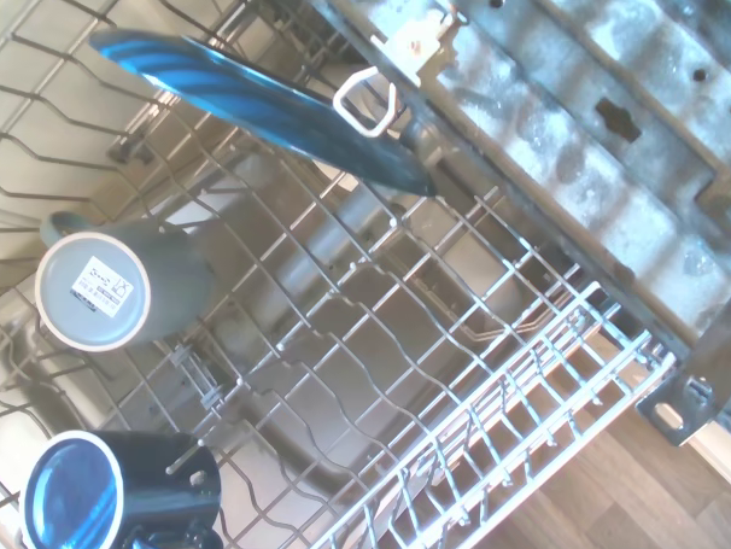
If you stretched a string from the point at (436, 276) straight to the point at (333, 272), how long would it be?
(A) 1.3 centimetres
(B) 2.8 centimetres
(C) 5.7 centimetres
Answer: (C) 5.7 centimetres
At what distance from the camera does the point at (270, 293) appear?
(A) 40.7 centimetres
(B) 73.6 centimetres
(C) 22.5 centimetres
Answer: (A) 40.7 centimetres
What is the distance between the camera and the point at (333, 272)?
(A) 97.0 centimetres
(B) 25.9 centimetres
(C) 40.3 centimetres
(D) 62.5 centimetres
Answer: (C) 40.3 centimetres
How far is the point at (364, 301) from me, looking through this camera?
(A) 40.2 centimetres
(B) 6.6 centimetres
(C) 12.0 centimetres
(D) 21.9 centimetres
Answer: (A) 40.2 centimetres
